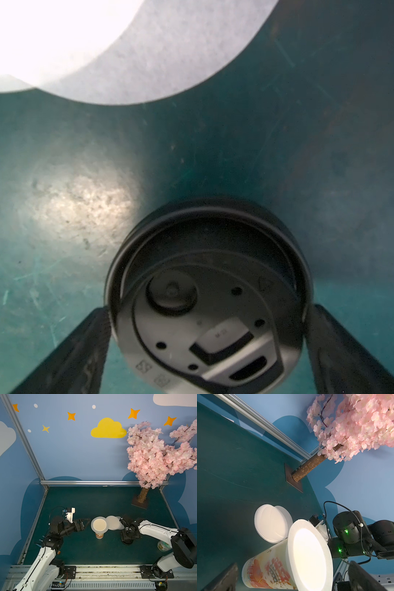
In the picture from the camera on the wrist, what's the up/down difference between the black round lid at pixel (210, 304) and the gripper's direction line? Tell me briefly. Around 1.3 cm up, I think.
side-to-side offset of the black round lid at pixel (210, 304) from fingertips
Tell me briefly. I'd say 0.3 cm to the right.
